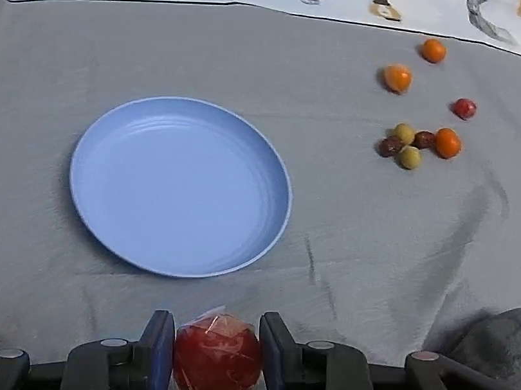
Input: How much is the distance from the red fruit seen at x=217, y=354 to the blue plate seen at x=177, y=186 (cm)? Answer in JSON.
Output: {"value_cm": 31.1}
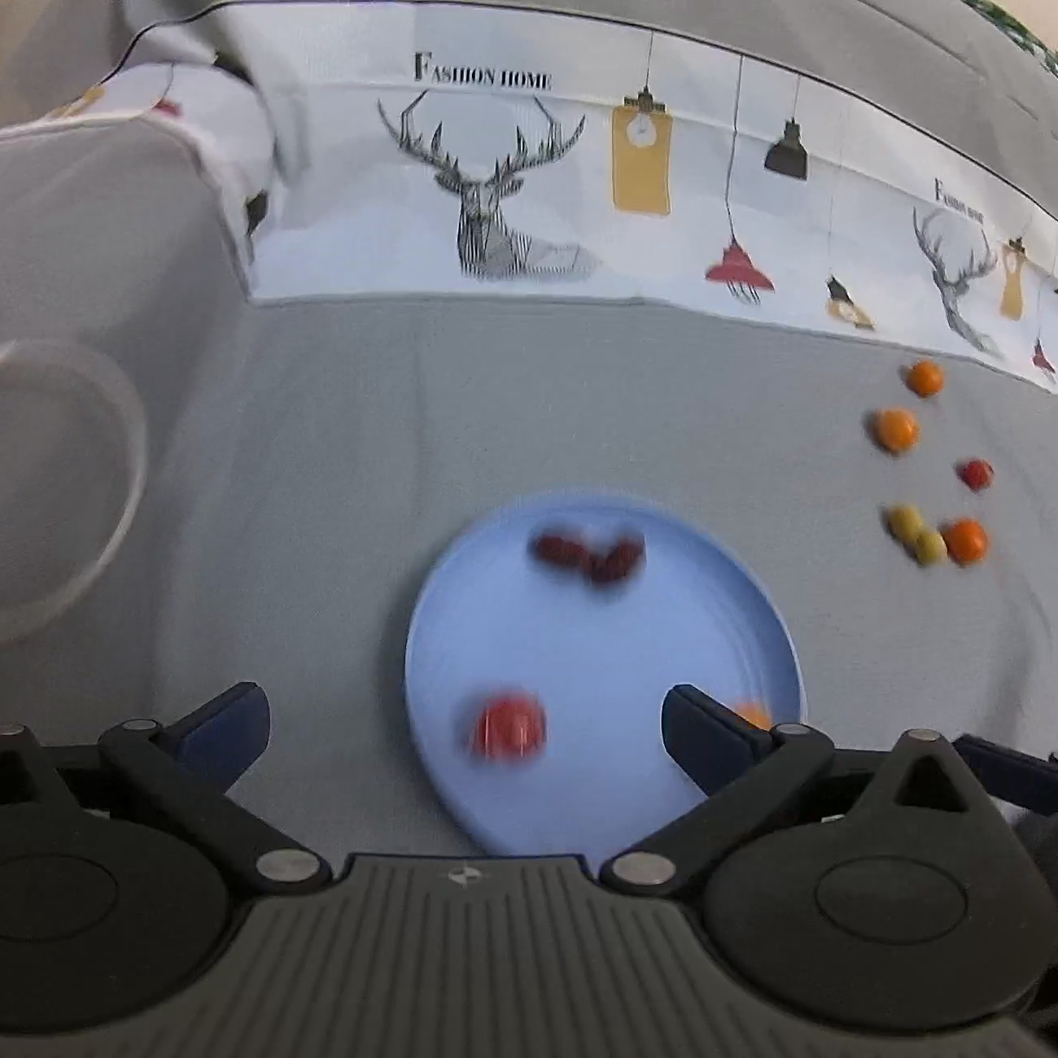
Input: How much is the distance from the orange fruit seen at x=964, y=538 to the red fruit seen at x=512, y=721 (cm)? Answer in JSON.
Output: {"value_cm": 38.6}
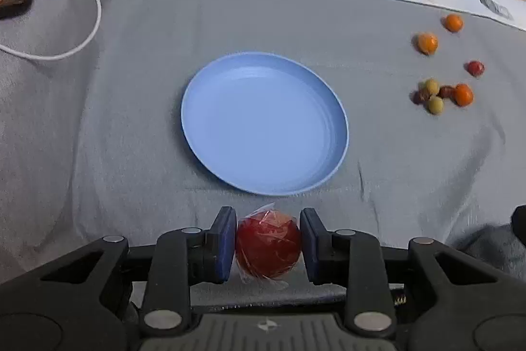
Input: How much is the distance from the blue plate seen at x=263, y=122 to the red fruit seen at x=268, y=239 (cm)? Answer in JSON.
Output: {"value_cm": 29.7}
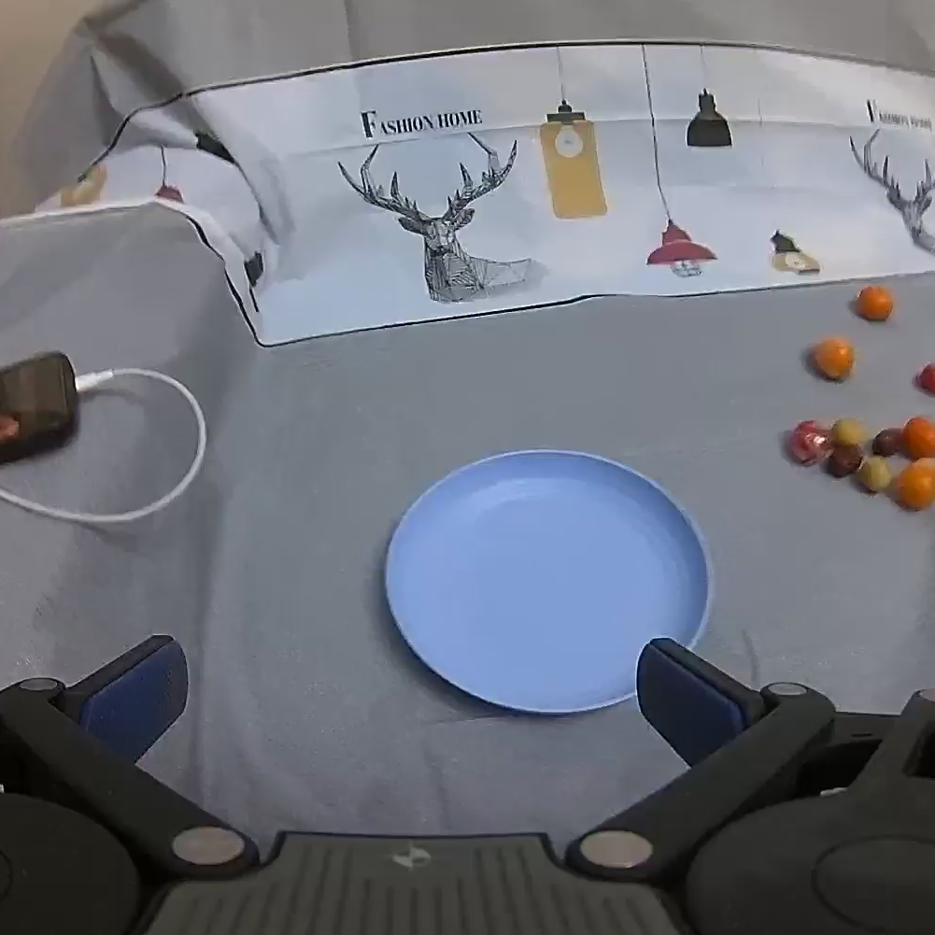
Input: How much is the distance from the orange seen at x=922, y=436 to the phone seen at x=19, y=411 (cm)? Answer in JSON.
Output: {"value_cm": 63.2}
